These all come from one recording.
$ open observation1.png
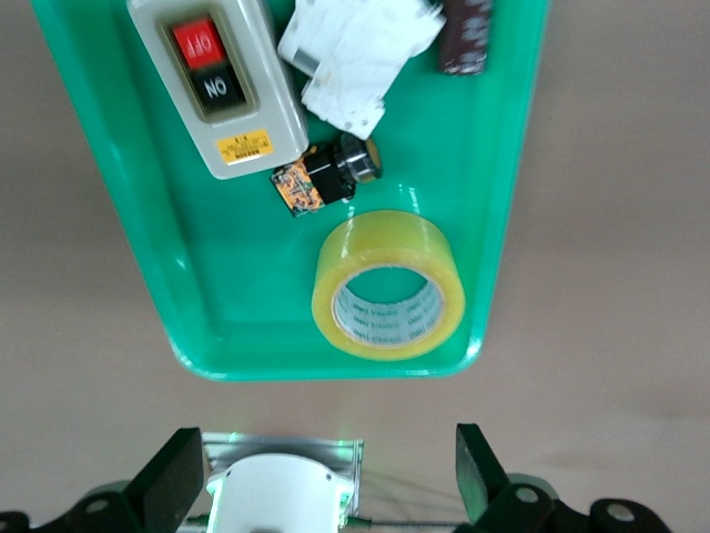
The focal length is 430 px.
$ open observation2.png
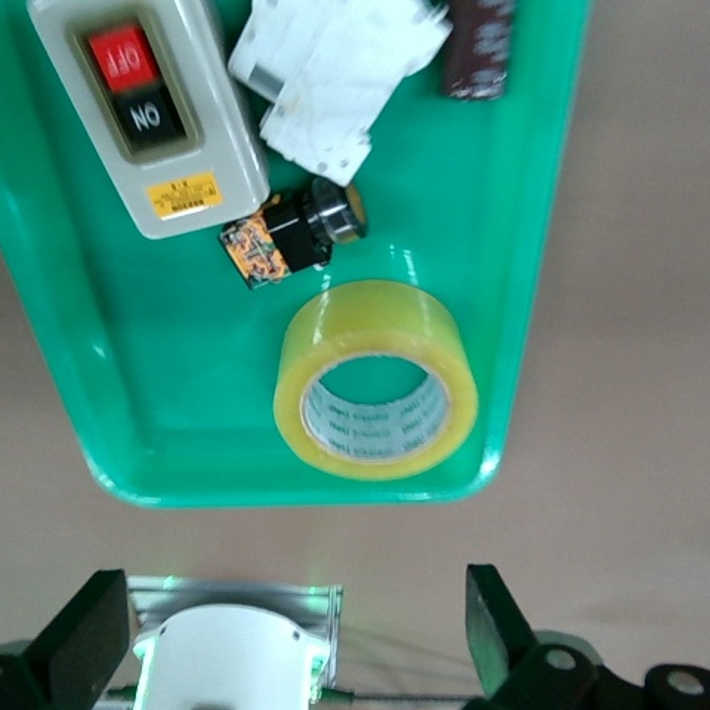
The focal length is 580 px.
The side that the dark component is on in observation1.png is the right.
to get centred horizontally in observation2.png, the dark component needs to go left.
